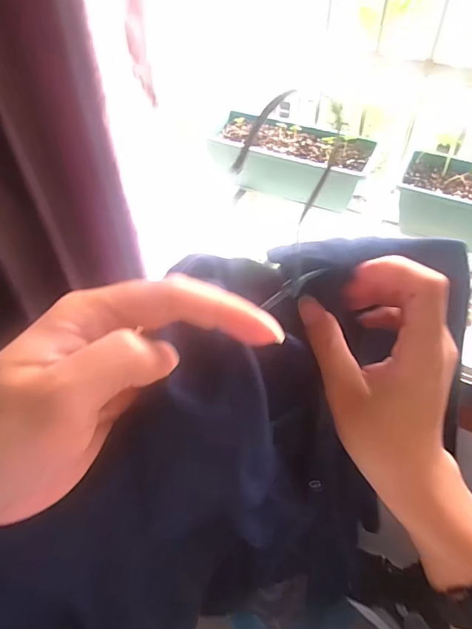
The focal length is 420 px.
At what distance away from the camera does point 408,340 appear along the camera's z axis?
21.5 cm

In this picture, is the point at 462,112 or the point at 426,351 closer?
the point at 426,351

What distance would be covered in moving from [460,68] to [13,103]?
89.1 centimetres

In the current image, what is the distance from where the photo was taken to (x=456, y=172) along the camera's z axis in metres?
0.976

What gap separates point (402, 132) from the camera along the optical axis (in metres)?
1.005

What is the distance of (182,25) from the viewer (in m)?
0.953

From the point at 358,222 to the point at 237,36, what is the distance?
52.5 centimetres

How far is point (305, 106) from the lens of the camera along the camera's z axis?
1.064 metres

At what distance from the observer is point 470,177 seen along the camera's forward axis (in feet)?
3.147

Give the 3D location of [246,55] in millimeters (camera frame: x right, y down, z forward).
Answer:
(26, -621, 1012)

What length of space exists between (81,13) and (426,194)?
835 mm

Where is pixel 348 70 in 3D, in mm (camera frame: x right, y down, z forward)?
(263, -570, 978)

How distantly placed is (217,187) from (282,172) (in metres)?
0.174

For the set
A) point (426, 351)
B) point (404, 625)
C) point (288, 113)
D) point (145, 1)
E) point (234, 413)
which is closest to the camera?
point (234, 413)

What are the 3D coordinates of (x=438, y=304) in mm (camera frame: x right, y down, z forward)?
(101, -5, 207)

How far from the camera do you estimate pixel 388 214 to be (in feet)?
3.505

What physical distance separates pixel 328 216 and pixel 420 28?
431 millimetres

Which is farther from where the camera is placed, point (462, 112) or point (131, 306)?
point (462, 112)

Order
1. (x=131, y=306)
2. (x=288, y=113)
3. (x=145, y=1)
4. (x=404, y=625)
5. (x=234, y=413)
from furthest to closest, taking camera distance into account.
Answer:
(x=288, y=113), (x=145, y=1), (x=404, y=625), (x=234, y=413), (x=131, y=306)

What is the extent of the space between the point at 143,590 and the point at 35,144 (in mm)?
430

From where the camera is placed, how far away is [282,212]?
3.688ft

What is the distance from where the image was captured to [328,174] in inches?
40.53

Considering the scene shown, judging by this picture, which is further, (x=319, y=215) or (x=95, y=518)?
(x=319, y=215)
